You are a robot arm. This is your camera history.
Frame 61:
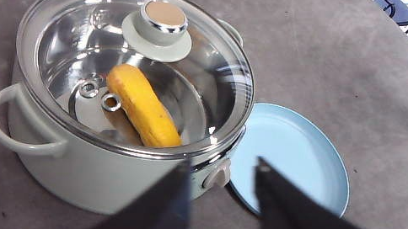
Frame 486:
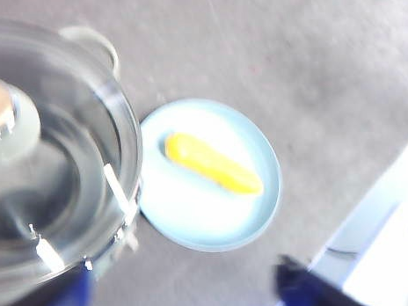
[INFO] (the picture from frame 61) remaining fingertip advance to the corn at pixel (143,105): 260 mm
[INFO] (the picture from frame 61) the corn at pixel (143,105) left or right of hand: Left
